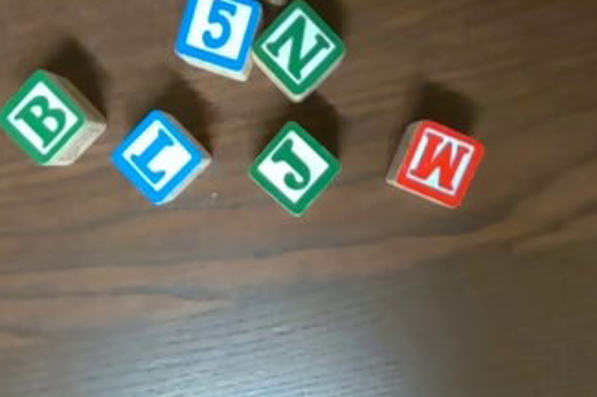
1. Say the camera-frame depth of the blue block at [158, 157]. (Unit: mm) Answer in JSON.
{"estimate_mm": 259}
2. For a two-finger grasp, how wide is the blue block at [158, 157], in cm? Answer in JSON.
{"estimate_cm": 3.2}
